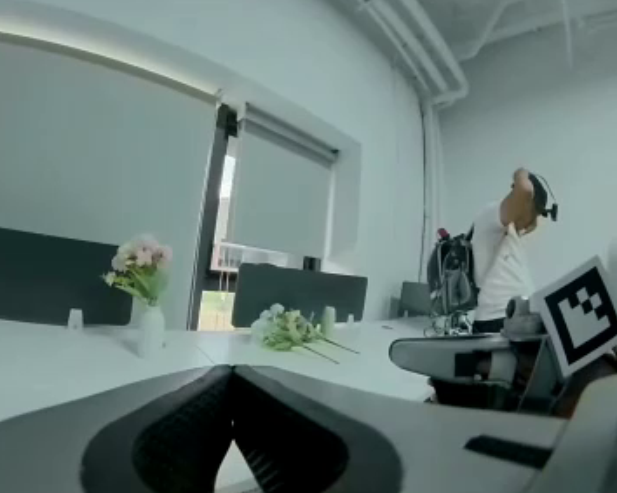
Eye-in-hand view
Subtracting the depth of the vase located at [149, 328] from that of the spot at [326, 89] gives 81 centimeters.
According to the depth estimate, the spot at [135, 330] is 63 centimeters from the camera.
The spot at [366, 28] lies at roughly 169 centimeters from the camera.
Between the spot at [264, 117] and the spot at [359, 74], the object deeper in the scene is the spot at [359, 74].
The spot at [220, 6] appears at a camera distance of 83 centimeters.
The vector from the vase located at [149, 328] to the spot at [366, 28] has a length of 233 centimeters.
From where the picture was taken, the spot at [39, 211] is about 53 centimeters away.
